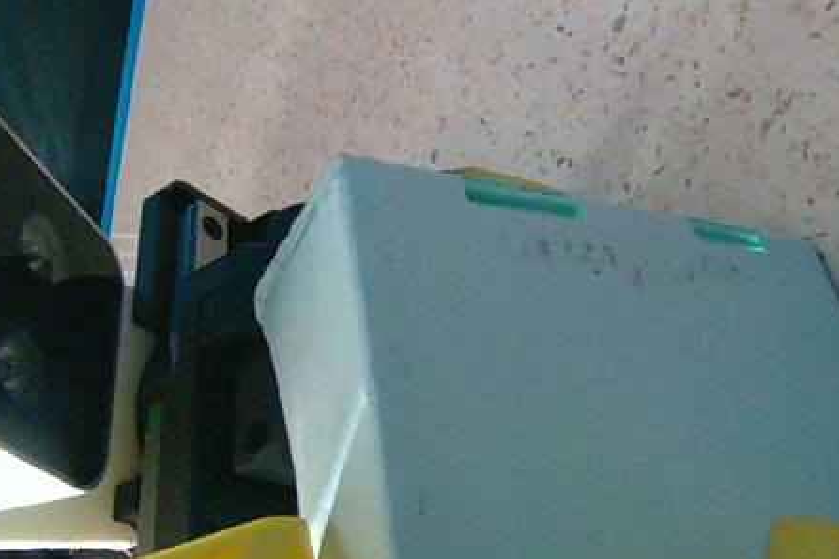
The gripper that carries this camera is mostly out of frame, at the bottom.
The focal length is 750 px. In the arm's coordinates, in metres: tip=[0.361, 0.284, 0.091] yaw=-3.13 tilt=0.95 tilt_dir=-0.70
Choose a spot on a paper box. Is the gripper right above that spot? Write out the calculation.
Paper box: pixel (622, 481)
Spot straight below the gripper: (540, 556)
Offset right in the image ≈ 0.006 m
Offset up in the image ≈ 0.009 m
Image right, in the arm's axes = (cos(yaw), sin(yaw)) = (cos(-3.13), sin(-3.13)) = (-1.000, -0.012)
Image up, in the arm's axes = (-sin(yaw), cos(yaw)) = (0.012, -1.000)
Move = offset right × image right + offset up × image up = 0.006 × (-1.000, -0.012) + 0.009 × (0.012, -1.000) = (-0.006, -0.009) m
Goal = tip + move = (0.361, 0.284) + (-0.006, -0.009) = (0.355, 0.275) m
Distance to move = √((-0.006)² + (-0.009)²) = 0.011 m
Lined up (within 0.02 m)? 0.011 < 0.02, so yes
